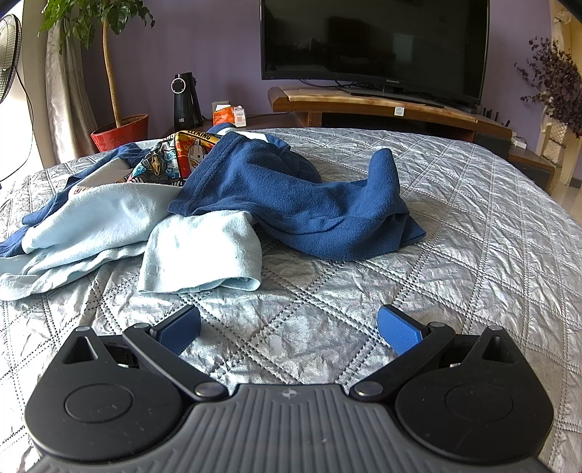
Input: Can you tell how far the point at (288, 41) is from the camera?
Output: ~66.7 cm.
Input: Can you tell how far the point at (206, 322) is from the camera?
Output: ~16.0 cm.
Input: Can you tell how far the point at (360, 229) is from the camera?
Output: ~19.5 cm.
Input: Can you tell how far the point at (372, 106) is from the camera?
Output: ~70.9 cm.
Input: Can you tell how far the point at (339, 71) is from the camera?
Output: ~75.4 cm.
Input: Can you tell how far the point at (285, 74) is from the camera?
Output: ~75.1 cm.
